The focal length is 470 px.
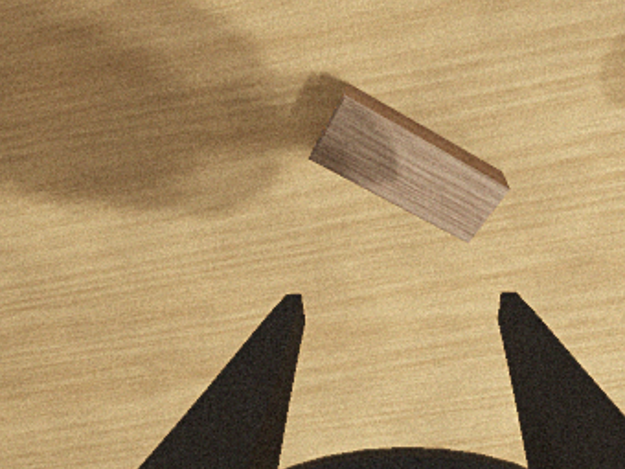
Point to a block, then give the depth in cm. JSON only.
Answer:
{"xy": [409, 164], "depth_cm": 19.6}

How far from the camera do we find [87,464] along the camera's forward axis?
375 mm

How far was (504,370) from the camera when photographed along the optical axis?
10.83 inches

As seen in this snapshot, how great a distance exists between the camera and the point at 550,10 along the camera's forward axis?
0.170 m

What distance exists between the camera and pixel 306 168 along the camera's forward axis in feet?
0.755

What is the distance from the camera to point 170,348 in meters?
0.307

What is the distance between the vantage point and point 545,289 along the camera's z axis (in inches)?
9.50

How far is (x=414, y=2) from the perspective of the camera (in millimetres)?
180

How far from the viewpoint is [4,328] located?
12.54 inches
